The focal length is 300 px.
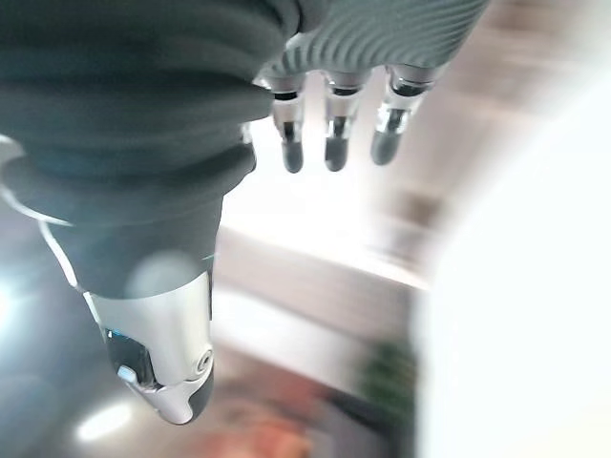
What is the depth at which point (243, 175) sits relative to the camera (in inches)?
2.55

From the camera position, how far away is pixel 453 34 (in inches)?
3.28

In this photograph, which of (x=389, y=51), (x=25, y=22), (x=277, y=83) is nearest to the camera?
(x=25, y=22)

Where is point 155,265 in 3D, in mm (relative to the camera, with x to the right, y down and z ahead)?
(-35, 6, 77)

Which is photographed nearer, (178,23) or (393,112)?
(178,23)

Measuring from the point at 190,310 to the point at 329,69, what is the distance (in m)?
0.085

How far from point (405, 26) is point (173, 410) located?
0.173m

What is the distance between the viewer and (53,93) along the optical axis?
0.131ft

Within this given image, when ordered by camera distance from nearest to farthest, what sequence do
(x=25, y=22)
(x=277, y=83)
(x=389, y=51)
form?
(x=25, y=22)
(x=389, y=51)
(x=277, y=83)

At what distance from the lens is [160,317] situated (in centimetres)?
9.1

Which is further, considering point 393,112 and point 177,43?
point 393,112

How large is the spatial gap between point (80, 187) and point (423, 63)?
0.330 ft

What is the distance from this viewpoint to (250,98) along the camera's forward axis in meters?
0.055

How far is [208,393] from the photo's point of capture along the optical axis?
0.149m

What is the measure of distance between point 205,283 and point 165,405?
3.33 inches

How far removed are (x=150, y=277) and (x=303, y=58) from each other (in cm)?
7.4

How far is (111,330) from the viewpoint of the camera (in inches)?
3.56

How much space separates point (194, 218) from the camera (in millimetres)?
66

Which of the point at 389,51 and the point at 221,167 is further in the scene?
the point at 389,51

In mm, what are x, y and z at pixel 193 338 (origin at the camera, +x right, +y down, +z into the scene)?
(-33, 32, 102)

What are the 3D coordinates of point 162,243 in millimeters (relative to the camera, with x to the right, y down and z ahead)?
(-30, 0, 71)

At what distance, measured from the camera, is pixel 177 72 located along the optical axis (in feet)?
0.144

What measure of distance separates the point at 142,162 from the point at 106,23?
0.019 metres
